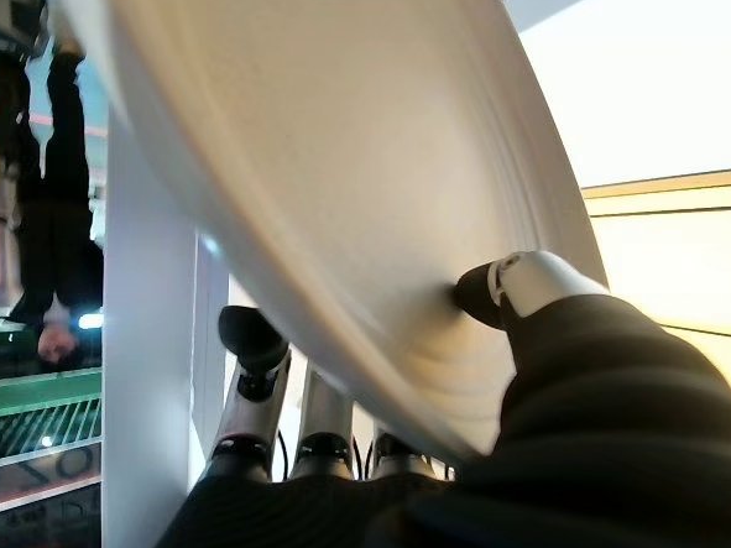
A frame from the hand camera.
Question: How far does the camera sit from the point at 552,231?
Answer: 16.1 centimeters.

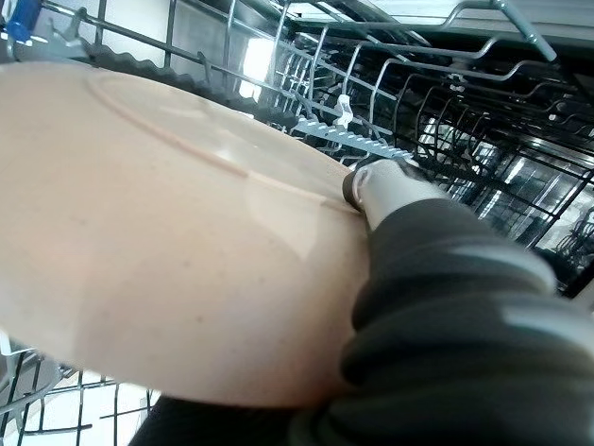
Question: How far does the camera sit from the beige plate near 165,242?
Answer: 6.2 centimeters.

